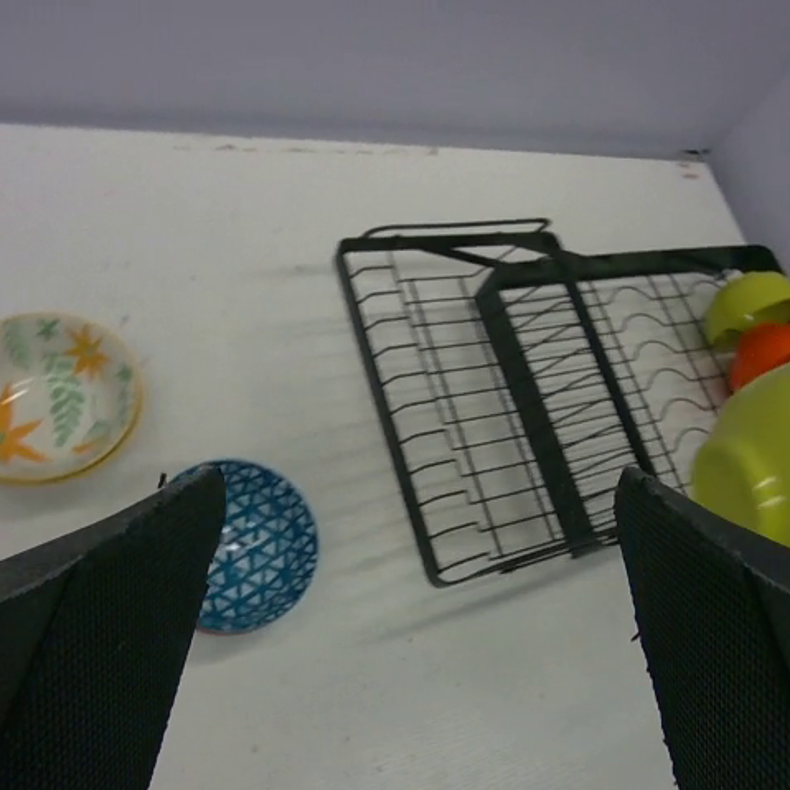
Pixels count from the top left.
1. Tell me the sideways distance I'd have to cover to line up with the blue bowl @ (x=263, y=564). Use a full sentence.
The horizontal offset in the image from the tool tip to the blue bowl is 12.7 cm left.
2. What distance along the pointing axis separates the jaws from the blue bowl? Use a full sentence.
The along-axis distance from the fingertips to the blue bowl works out to 14.6 cm.
